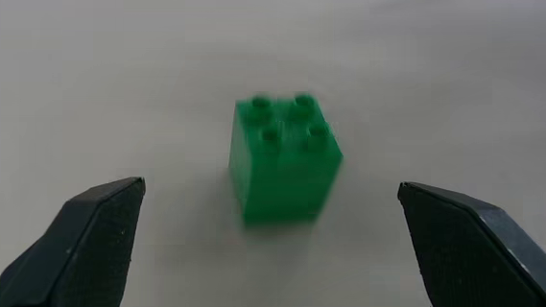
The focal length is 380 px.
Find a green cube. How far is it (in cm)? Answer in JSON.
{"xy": [286, 157], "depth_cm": 12.6}
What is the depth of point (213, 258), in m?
0.134
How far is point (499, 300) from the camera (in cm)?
6.2
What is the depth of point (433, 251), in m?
0.083
